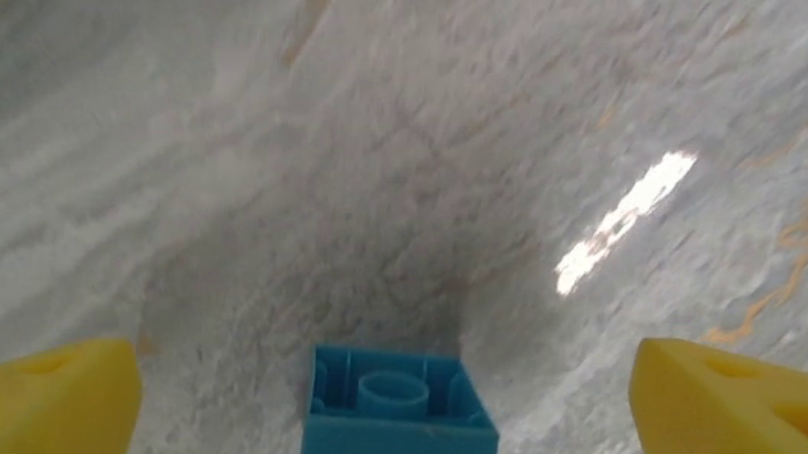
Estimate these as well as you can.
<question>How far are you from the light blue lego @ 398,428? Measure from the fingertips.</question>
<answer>It's 1.1 cm.</answer>
